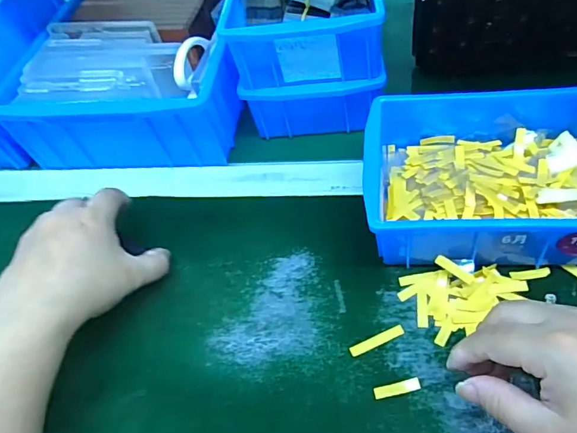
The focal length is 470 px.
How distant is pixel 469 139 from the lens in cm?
39.9

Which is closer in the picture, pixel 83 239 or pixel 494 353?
pixel 494 353

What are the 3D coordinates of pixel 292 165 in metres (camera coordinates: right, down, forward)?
(0.005, -0.049, 0.452)

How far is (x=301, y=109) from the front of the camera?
0.43 meters

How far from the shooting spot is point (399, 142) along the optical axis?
0.41 metres

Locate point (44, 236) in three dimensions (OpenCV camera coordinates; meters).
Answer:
(-0.159, 0.013, 0.332)

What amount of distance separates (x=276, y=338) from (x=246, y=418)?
5.6 centimetres

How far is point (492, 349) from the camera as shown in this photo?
229 mm

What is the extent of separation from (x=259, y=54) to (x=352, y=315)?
22.3 cm

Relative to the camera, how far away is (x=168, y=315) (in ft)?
1.22

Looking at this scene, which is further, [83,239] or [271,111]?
[271,111]

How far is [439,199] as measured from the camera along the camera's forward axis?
0.35 meters

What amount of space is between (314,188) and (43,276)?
21.3 cm

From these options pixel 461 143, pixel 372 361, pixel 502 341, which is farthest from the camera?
pixel 461 143

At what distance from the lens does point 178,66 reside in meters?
0.44

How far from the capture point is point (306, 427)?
30.0cm

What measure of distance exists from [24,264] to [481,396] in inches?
11.42

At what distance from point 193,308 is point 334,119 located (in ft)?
0.69

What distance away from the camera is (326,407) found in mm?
305

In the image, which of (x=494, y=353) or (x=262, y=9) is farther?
(x=262, y=9)

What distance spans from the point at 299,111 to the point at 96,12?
28.2cm

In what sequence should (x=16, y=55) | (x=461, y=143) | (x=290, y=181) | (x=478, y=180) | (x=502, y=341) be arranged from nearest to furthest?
(x=502, y=341)
(x=478, y=180)
(x=461, y=143)
(x=290, y=181)
(x=16, y=55)

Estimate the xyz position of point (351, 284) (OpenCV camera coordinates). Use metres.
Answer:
(0.049, 0.052, 0.356)
